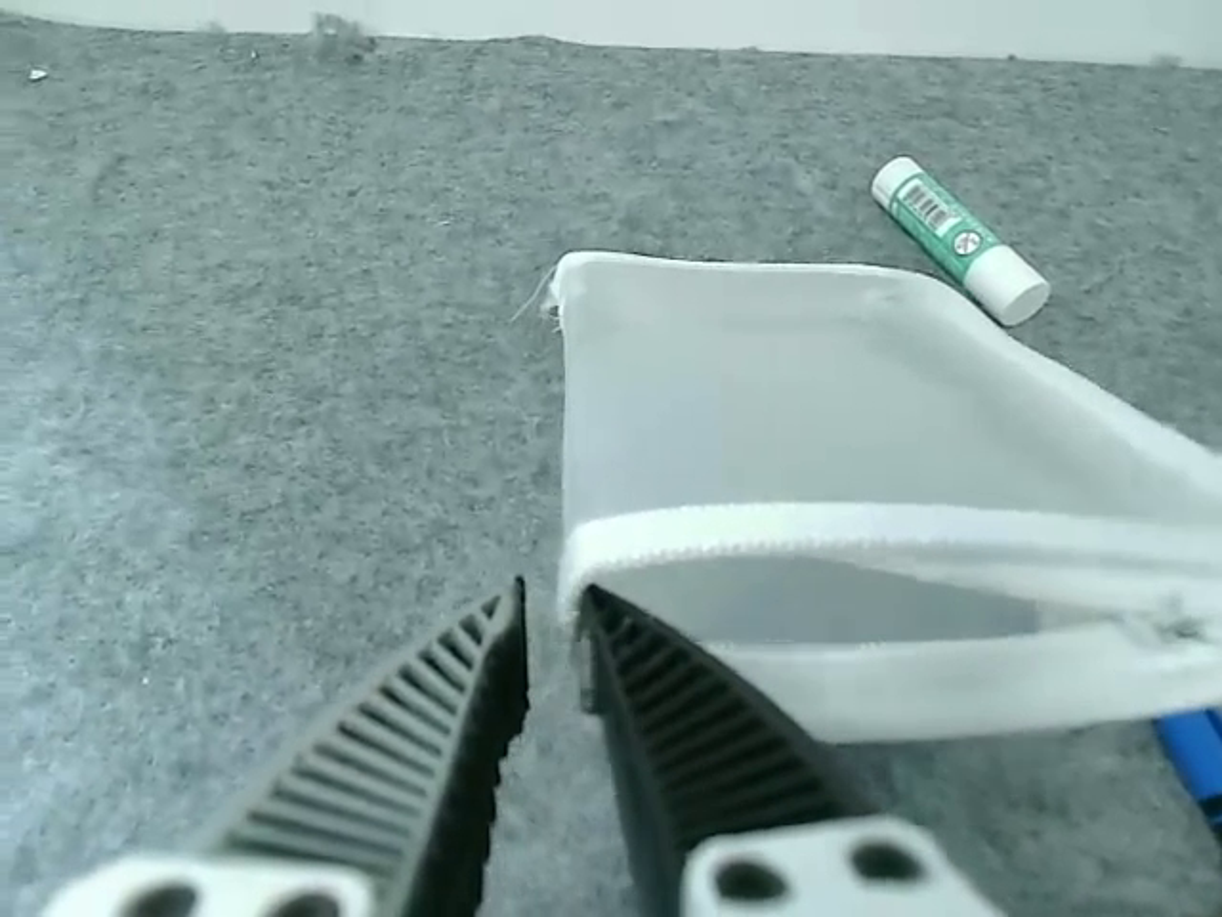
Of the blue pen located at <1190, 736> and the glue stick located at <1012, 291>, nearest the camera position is the blue pen.
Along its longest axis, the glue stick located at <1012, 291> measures 9.5 cm.
